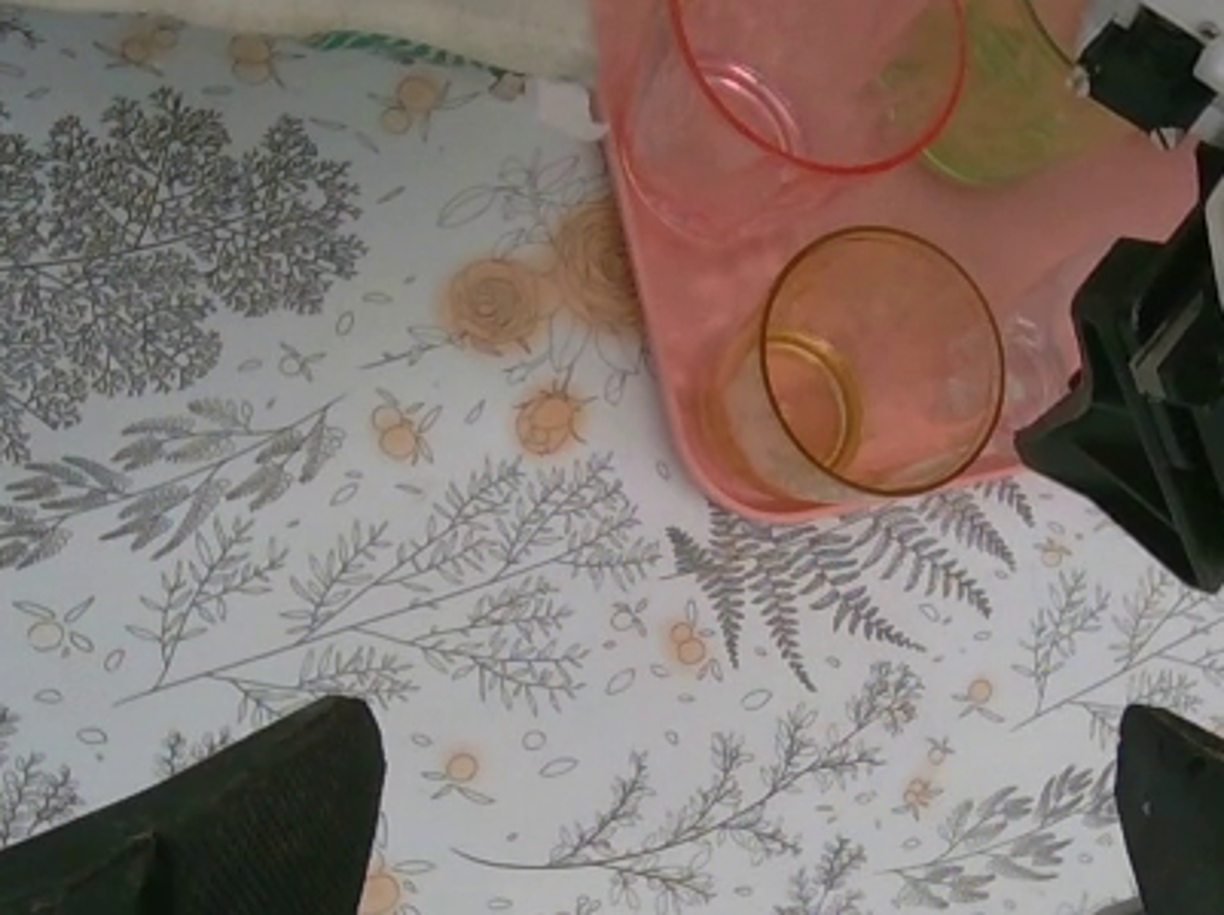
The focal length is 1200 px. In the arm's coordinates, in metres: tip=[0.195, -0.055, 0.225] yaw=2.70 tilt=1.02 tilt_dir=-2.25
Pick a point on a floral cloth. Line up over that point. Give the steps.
Floral cloth: pixel (212, 398)
Spot straight below the gripper: (492, 710)
Offset right in the image ≈ -0.080 m
Offset up in the image ≈ 0.088 m
Image right, in the arm's axes = (cos(yaw), sin(yaw)) = (cos(2.70), sin(2.70)) = (-0.904, 0.427)
Image up, in the arm's axes = (-sin(yaw), cos(yaw)) = (-0.427, -0.904)
Move = offset right · image right + offset up · image up = -0.080 · (-0.904, 0.427) + 0.088 · (-0.427, -0.904) = (0.035, -0.114) m
Target = tip + move = (0.195, -0.055) + (0.035, -0.114) = (0.230, -0.169) m
Length of the move = √(0.035² + (-0.114)²) = 0.119 m
Lined up before moving (within 0.02 m)? 0.119 ≥ 0.02, so no
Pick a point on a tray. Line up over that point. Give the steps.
Tray: pixel (1033, 236)
Spot straight below the gripper: (492, 710)
Offset right in the image ≈ 0.192 m
Offset up in the image ≈ 0.170 m
Image right, in the arm's axes = (cos(yaw), sin(yaw)) = (cos(2.70), sin(2.70)) = (-0.904, 0.427)
Image up, in the arm's axes = (-sin(yaw), cos(yaw)) = (-0.427, -0.904)
Move = offset right · image right + offset up · image up = 0.192 · (-0.904, 0.427) + 0.170 · (-0.427, -0.904) = (-0.246, -0.072) m
Target = tip + move = (0.195, -0.055) + (-0.246, -0.072) = (-0.051, -0.127) m
Length of the move = √((-0.246)² + (-0.072)²) = 0.256 m
Lined up before moving (within 0.02 m)? 0.256 ≥ 0.02, so no
